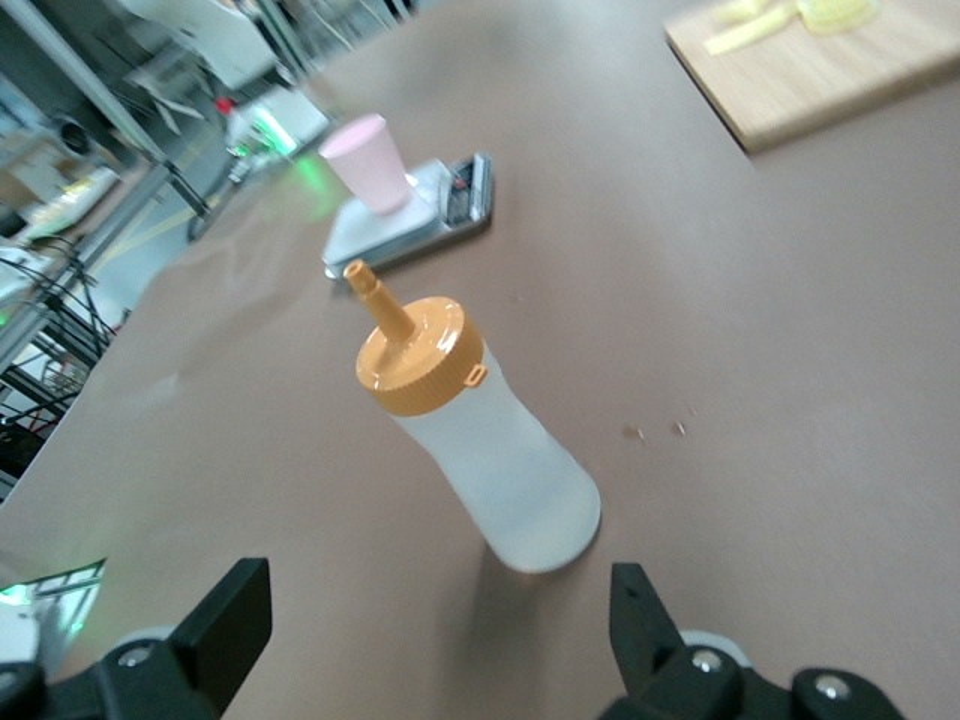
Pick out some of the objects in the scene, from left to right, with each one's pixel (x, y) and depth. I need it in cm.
pink plastic cup: [363, 152], 59.8 cm
silver digital scale: [449, 204], 63.5 cm
yellow food slice: [735, 42], 61.1 cm
wooden cutting board: [794, 81], 51.5 cm

